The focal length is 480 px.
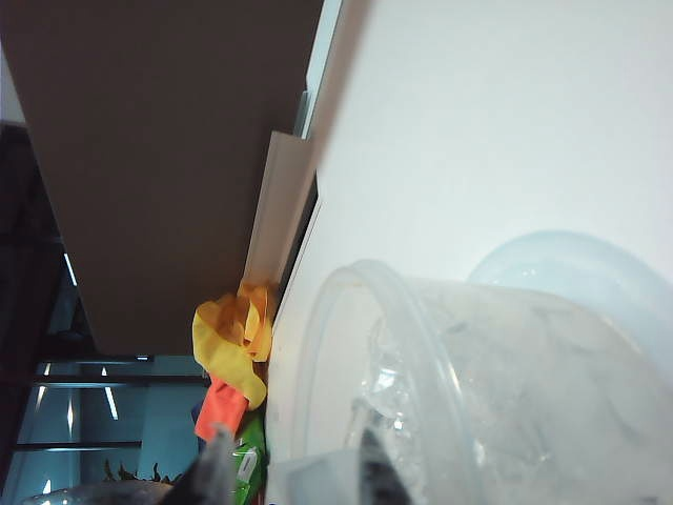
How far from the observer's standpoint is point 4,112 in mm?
1865

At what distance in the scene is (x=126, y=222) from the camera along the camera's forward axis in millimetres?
738

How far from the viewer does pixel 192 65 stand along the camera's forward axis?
53.6 centimetres

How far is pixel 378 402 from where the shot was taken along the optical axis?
7.23 inches

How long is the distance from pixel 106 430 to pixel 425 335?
5.370 m

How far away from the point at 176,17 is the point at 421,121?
333 mm

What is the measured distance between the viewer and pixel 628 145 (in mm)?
145

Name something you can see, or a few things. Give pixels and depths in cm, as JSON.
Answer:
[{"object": "tub", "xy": [442, 368], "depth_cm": 9.8}]

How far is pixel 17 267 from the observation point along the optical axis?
14.418 feet

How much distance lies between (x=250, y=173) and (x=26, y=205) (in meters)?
4.721

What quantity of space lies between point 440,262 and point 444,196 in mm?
36

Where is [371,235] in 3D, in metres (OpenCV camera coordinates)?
(0.022, -0.012, 0.366)

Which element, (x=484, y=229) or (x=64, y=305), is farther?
(x=64, y=305)

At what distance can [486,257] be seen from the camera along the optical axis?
0.702ft

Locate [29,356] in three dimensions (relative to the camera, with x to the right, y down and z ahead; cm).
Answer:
(-299.1, 100.5, 459.2)

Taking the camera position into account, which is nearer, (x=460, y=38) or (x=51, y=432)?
(x=460, y=38)

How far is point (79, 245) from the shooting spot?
771 mm

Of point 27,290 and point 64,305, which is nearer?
point 27,290
